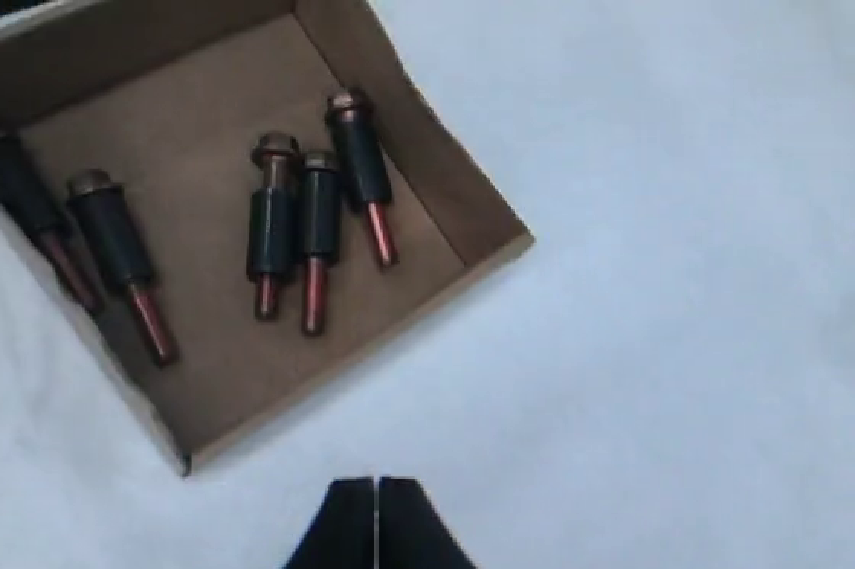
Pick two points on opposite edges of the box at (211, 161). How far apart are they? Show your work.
True span ≈ 15.3 cm
Opposite edges: (38, 279), (390, 41)
Span in pixels = √((390 − 38)² + (279 − 41)²) = 425 px
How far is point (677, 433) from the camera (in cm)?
34.4
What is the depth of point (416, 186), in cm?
31.6
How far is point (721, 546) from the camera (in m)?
0.338
